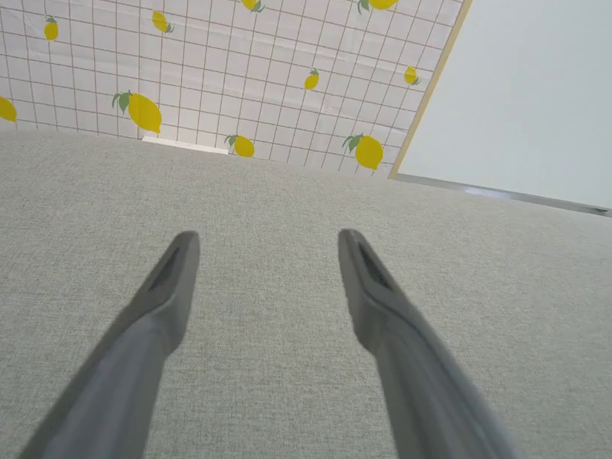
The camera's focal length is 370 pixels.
the spot at (x=27, y=417) distance from the spot at (x=58, y=11) (cm) = 86.0
the spot at (x=171, y=98) camera distance (cm) = 82.6
nearer of the spot at (x=58, y=11) and the spot at (x=583, y=258) = spot at (x=583, y=258)
